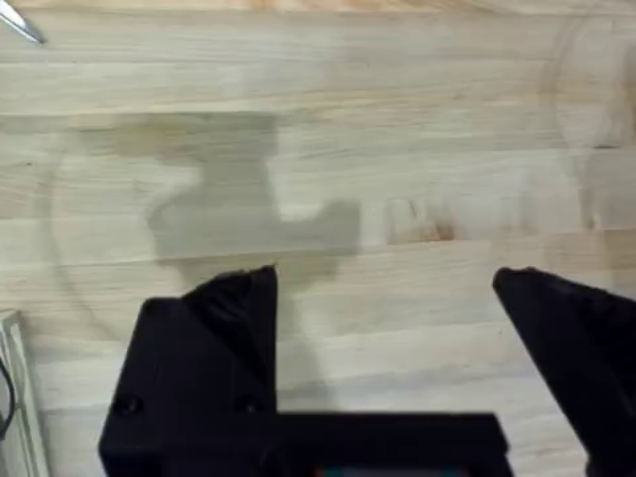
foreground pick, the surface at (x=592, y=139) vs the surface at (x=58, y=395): The surface at (x=58, y=395)
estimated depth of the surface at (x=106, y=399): 45 cm
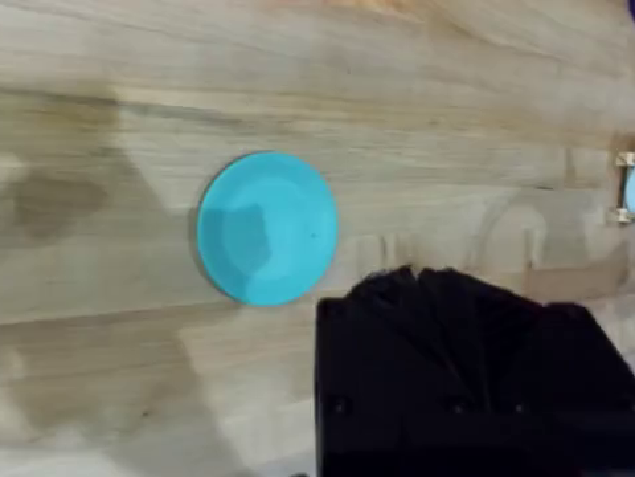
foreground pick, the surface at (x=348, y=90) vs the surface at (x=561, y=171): The surface at (x=348, y=90)
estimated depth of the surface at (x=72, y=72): 29 cm
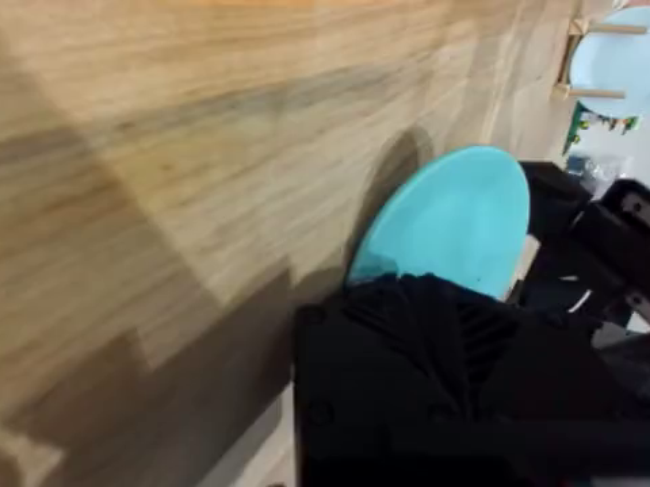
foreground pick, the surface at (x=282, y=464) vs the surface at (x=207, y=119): The surface at (x=207, y=119)
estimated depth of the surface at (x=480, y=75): 29 cm
